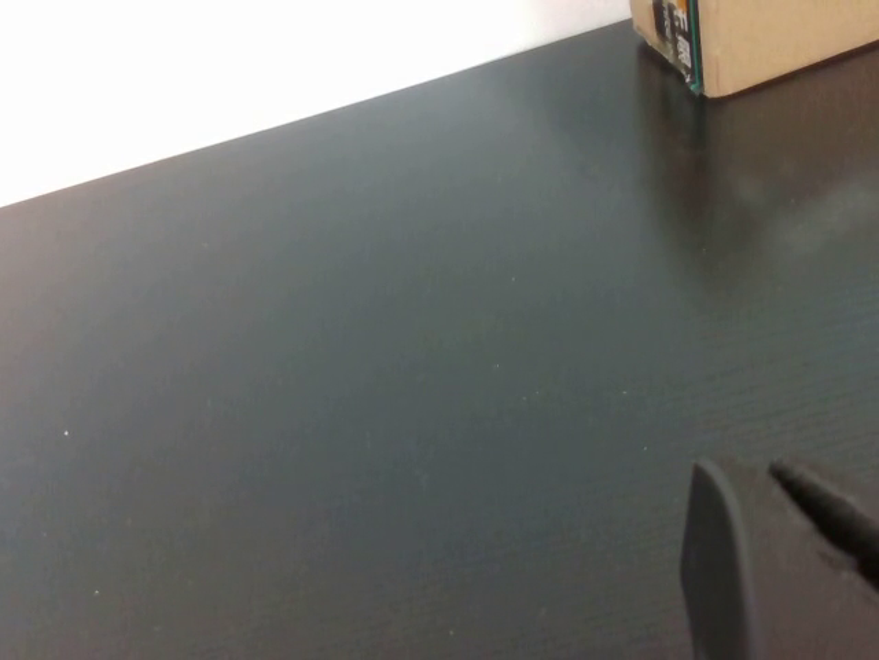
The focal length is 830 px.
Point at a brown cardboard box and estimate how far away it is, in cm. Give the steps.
Pixel: (769, 41)
Edges: (653, 48), (856, 48)
Size in pixels = 856 − 653 = 203 px
Real size ≈ 10.7 cm
Depth = focal length × real size ÷ size in pixels = 830 × 10.7 ÷ 203 = 43.7 cm
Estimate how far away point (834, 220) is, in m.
0.347
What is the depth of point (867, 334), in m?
0.301
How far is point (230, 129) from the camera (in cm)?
58.6
